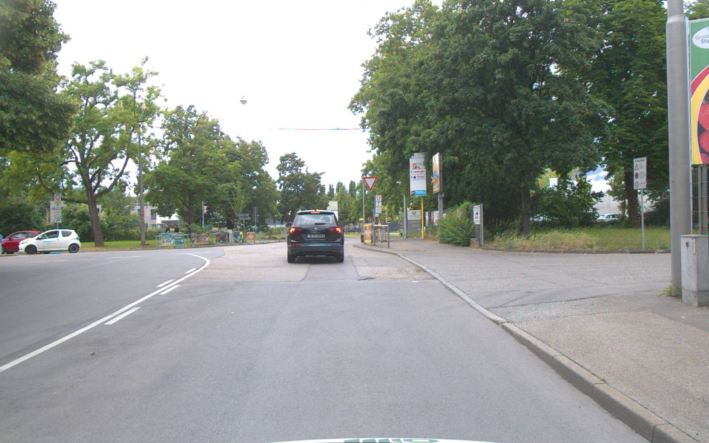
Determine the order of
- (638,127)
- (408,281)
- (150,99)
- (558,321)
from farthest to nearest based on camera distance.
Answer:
(150,99) → (638,127) → (408,281) → (558,321)

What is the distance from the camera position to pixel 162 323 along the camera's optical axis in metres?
8.81

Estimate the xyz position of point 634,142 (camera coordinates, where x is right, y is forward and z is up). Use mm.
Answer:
(14637, 31821, 3824)

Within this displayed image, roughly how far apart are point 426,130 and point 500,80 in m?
10.7

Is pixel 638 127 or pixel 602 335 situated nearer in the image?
pixel 602 335

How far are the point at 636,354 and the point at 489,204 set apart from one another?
2058 centimetres

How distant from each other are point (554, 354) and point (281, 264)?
13020 millimetres

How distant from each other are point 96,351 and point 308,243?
36.4 feet

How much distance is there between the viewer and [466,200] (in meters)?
27.1

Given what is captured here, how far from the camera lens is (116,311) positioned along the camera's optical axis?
10.3 metres

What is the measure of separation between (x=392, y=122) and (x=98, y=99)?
21.0 metres

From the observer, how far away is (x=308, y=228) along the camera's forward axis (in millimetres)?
18006

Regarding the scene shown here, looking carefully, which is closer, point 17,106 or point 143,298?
point 143,298

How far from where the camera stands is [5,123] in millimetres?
18963

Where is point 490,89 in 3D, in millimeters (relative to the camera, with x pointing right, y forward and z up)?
(5022, 23033, 4724)

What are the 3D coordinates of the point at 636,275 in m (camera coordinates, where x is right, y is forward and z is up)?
(5.52, 11.93, -1.10)

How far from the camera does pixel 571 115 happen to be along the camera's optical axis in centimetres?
2121

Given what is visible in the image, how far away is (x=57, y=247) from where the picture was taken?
36601 millimetres

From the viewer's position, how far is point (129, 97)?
4825 centimetres

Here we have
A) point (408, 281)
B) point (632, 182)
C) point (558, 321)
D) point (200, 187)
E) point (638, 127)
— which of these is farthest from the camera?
point (200, 187)

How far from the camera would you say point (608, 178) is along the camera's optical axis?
127 feet

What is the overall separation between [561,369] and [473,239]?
17.7 metres

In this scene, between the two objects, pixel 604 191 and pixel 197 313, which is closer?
pixel 197 313
